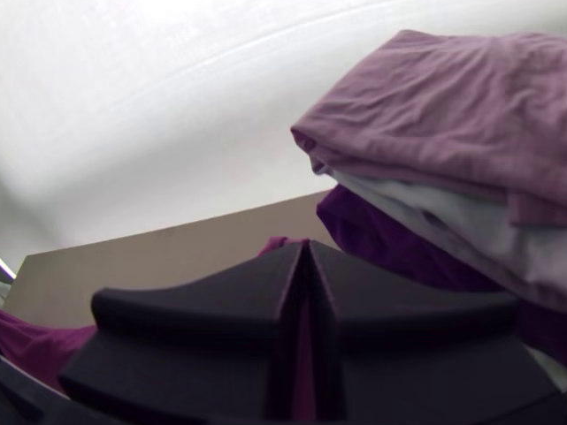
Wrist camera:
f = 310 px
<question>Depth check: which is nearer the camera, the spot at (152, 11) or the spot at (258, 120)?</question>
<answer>the spot at (152, 11)</answer>
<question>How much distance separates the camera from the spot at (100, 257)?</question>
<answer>0.488 meters</answer>
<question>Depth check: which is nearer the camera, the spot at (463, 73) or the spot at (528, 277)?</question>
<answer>the spot at (528, 277)</answer>
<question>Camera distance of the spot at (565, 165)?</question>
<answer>0.087 meters</answer>
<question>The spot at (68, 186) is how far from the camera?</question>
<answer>0.541 meters</answer>
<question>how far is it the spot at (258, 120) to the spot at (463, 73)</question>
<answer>0.339 meters</answer>
